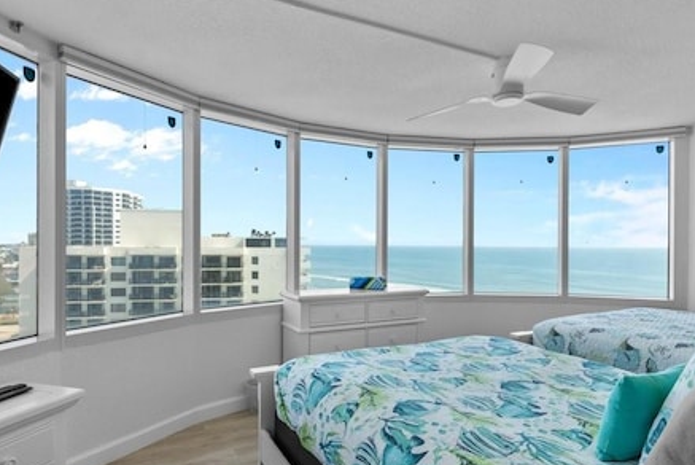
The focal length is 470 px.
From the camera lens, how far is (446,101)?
3601mm

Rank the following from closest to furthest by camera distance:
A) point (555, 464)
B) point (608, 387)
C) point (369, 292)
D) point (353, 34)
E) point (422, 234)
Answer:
1. point (555, 464)
2. point (608, 387)
3. point (353, 34)
4. point (369, 292)
5. point (422, 234)

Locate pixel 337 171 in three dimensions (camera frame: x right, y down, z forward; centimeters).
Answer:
(-9, -60, 467)

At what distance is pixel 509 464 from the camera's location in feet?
4.33

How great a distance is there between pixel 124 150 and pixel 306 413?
85.4 inches

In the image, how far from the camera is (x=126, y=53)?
2.71 m

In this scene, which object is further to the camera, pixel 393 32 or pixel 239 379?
pixel 239 379

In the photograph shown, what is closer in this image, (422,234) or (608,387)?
(608,387)

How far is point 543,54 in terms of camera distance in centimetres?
228

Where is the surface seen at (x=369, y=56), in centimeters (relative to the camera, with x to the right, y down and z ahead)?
(13, -101, 274)

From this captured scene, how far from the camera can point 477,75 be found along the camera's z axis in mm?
3014

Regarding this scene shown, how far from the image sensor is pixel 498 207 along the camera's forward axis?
5.09 metres

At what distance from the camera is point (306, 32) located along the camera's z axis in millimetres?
2430

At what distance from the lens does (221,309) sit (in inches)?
145

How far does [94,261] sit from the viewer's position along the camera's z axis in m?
2.93

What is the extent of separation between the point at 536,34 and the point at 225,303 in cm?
286

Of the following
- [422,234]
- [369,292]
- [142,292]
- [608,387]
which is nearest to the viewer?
[608,387]

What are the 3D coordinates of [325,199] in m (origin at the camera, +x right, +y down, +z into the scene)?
(-0.22, -0.31, 4.56)

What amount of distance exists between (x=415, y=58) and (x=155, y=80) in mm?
1712

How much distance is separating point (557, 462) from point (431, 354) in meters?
1.26

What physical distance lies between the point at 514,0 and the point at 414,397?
1734 millimetres

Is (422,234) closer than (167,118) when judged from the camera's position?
No

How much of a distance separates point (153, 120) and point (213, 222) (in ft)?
2.87
